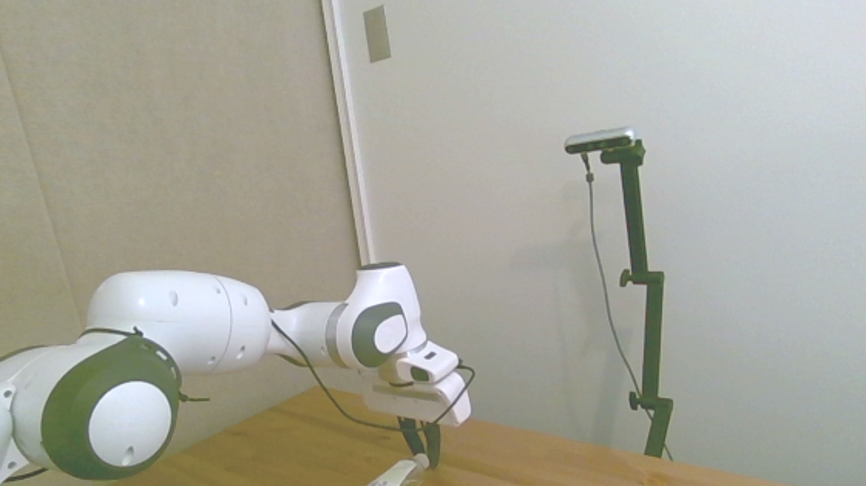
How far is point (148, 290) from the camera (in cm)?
55.9
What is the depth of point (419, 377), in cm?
88.9
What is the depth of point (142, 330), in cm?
54.7
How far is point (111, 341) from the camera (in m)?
0.527
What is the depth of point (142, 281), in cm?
56.3
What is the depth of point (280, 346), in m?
0.836
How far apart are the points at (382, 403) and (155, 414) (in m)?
0.531
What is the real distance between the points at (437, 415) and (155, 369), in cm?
49.6
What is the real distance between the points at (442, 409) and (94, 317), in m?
0.508
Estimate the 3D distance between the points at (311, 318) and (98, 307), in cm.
33.4
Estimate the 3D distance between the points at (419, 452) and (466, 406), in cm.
15.1
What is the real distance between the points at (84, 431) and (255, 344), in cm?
21.5
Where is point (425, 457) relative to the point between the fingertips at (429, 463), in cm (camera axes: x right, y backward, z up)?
-0.7, -1.1, 0.8
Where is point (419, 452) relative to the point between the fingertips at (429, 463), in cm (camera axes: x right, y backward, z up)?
-1.8, 0.1, 1.8
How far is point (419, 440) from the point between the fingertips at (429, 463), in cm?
4.3
